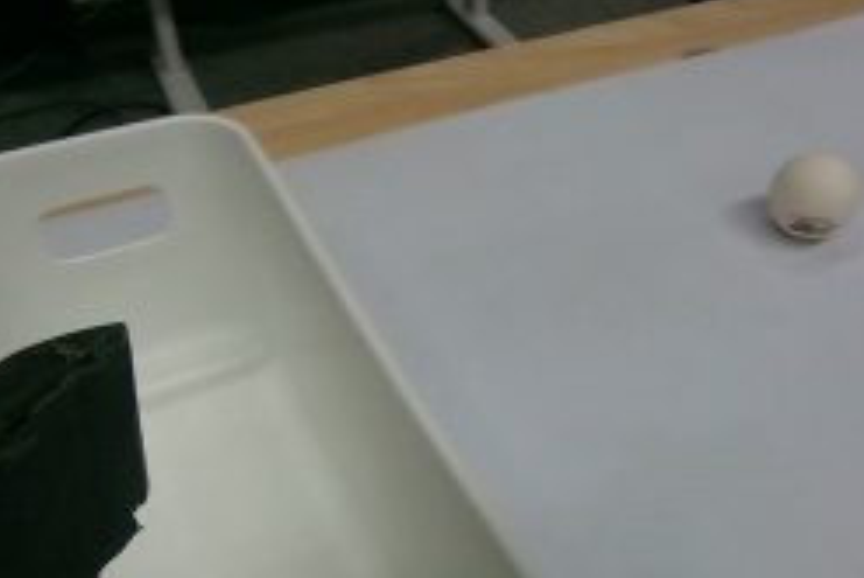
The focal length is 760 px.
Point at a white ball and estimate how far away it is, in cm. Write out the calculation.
Position in the image: (813, 201)
Edge pixels: (780, 227), (844, 163)
Apparent span = sqrt((844 - 780)^2 + (227 - 163)^2) = 91 px
Real span ≈ 3.9 cm
Distance = focal length * real span / apparent span = 760 * 3.9 / 91 = 32.6 cm
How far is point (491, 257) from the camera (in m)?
0.35
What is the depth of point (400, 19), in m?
1.95
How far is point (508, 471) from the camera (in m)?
0.27
